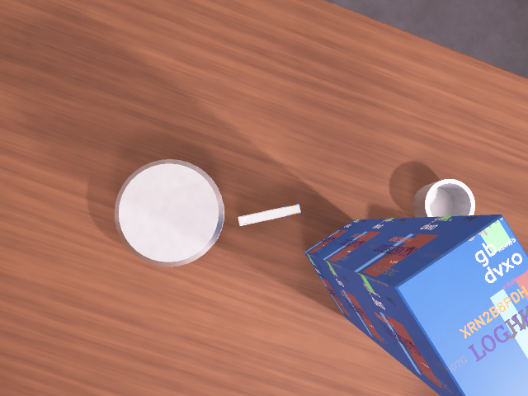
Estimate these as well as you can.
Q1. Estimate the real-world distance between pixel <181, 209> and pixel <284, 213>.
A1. 84 millimeters

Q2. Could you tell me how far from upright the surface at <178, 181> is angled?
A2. 90 deg

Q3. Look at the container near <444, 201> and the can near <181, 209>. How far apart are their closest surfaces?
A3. 165 millimeters

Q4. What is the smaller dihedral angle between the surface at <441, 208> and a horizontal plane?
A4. 0 deg

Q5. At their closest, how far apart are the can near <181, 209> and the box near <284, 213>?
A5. 11 millimeters

